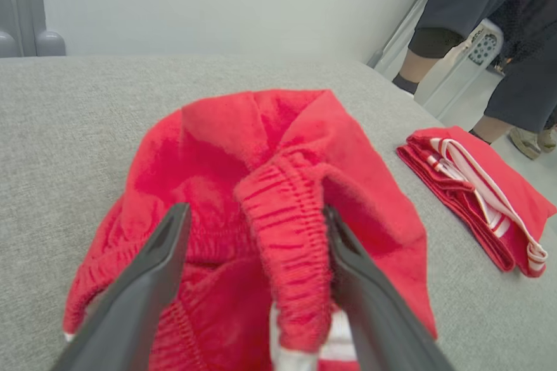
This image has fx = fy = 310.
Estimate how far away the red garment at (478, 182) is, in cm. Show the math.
Real span ≈ 15.8 cm
Endpoints: (429, 128), (546, 258)
Span in pixels = √((546 - 429)² + (258 - 128)²) = 175 px
Depth = focal length × real span / span in pixels = 310 × 15.8 / 175 = 28.0 cm
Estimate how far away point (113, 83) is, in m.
0.253
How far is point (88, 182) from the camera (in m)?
0.181
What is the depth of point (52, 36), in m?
0.488
